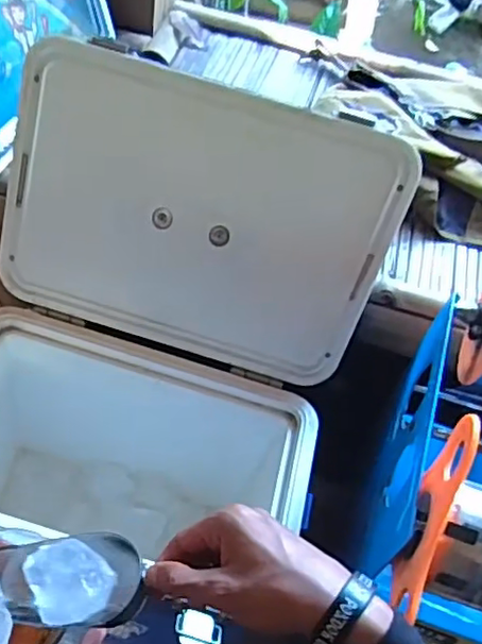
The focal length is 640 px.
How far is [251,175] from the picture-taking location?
63.3 centimetres

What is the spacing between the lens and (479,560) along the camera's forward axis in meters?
0.42

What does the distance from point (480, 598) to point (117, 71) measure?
0.52 meters

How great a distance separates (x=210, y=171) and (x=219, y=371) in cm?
19.9

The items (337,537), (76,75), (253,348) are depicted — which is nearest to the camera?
(76,75)

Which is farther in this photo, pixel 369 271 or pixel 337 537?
pixel 337 537

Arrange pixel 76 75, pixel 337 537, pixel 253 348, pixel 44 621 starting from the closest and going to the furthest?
pixel 44 621, pixel 76 75, pixel 253 348, pixel 337 537

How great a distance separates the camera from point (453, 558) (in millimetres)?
426

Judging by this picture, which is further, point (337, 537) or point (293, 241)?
point (337, 537)

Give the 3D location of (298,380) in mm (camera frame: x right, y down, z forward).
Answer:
(58, 66, 691)

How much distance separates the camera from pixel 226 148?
24.55 inches

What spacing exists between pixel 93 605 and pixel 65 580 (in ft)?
0.08

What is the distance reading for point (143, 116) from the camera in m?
0.62

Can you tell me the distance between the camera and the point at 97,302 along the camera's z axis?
672 millimetres

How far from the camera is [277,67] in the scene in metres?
0.99

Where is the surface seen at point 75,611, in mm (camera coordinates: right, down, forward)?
(-105, 185, 377)

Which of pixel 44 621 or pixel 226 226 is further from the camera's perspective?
pixel 226 226

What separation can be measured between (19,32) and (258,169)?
337 millimetres

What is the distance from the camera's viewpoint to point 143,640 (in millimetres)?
769

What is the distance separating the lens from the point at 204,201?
2.111ft

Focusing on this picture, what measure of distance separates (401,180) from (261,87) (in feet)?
1.31

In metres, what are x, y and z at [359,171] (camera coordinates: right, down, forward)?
(0.101, -0.128, 0.625)

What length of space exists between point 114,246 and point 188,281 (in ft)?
0.27
